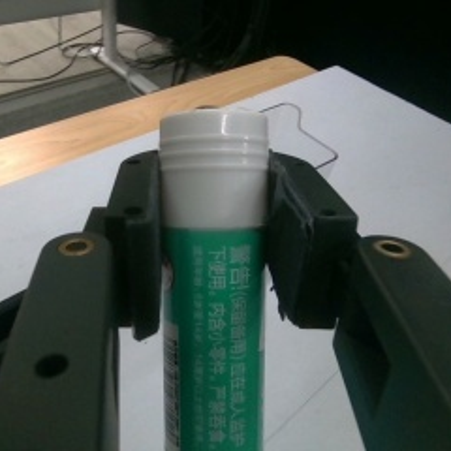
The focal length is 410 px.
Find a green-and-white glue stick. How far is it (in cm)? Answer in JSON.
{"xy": [213, 139], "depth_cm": 9.7}
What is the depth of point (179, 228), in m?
0.099
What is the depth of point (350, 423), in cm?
25.3
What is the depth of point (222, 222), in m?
0.097
